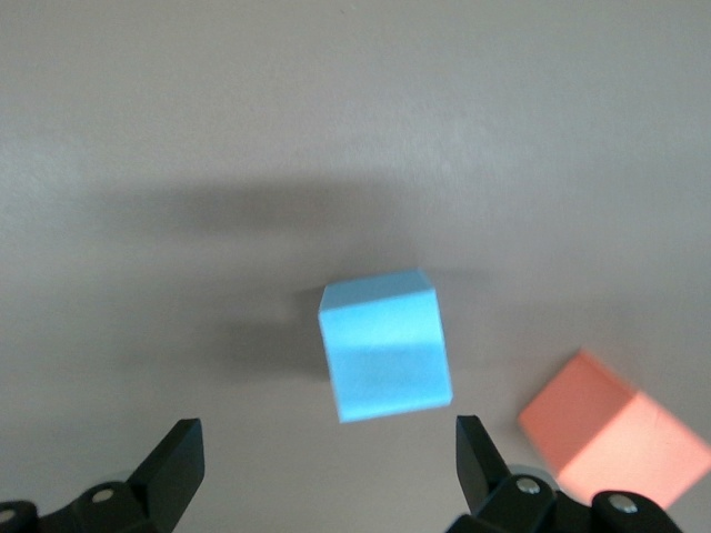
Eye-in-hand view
From where the fingers are now, what move reaches the blue block at column 381, row 322? Give all three directions. (in cm)
=> right 2.3 centimetres / up 2.8 centimetres / forward 5.0 centimetres
Looking at this frame, how far are the fingertips from the pink block at column 601, row 433, in cm?
=> 15.0 centimetres
